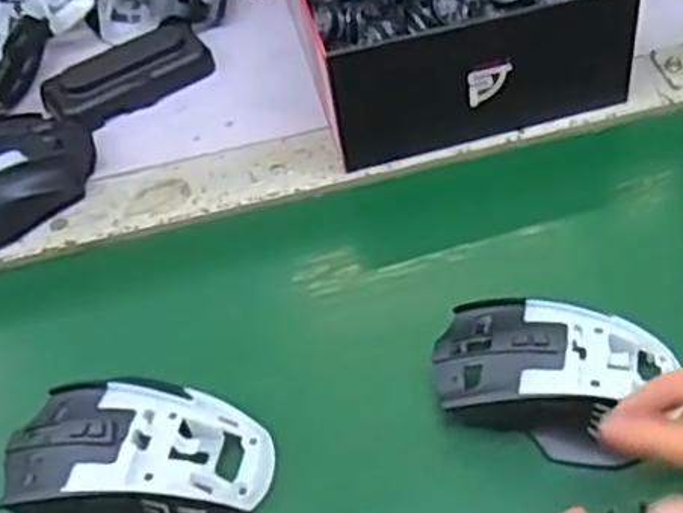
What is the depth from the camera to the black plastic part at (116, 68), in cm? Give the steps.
Edges: (48, 114), (205, 44)
Real size across the line of sight ~ 11.4 cm
Apparent size = sqrt((205 - 48)**2 + (114 - 44)**2) = 172 px
Focal length ~ 890 px
Depth = focal length * real size / apparent size = 890 * 11.4 / 172 = 59.0 cm
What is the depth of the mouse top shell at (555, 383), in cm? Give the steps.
Edges: (432, 374), (637, 459)
Real size across the line of sight ~ 10.2 cm
Apparent size = sqrt((637 - 432)**2 + (459 - 374)**2) = 222 px
Depth = focal length * real size / apparent size = 890 * 10.2 / 222 = 40.9 cm
